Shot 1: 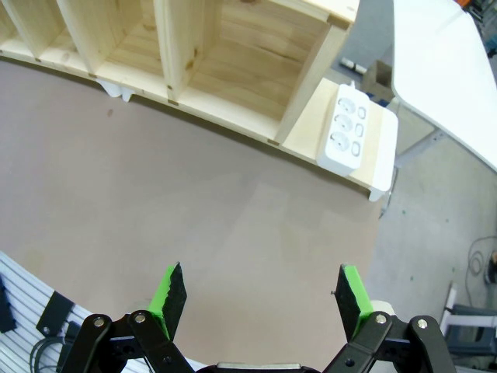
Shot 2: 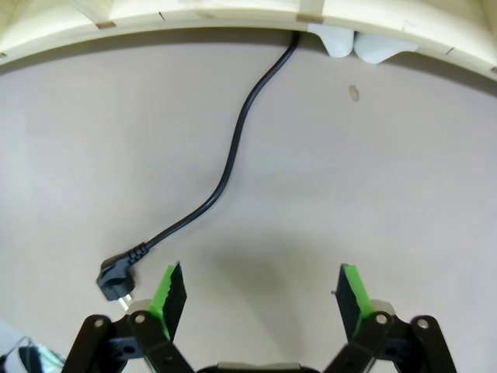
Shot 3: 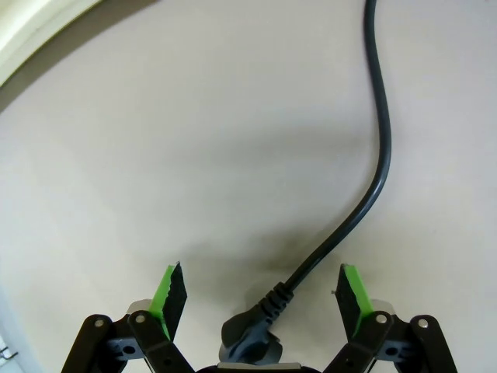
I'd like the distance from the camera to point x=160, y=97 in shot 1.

468 mm

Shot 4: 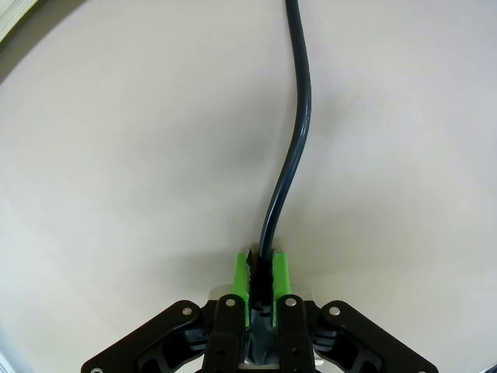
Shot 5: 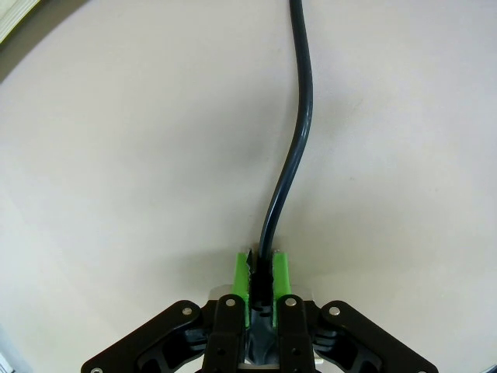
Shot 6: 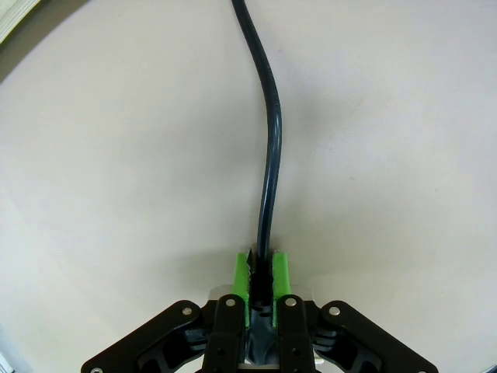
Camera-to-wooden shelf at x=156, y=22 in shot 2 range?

207 mm

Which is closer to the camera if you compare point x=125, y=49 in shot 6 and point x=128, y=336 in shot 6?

point x=128, y=336 in shot 6

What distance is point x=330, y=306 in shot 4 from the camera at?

94 mm

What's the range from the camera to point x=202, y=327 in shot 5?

95 mm

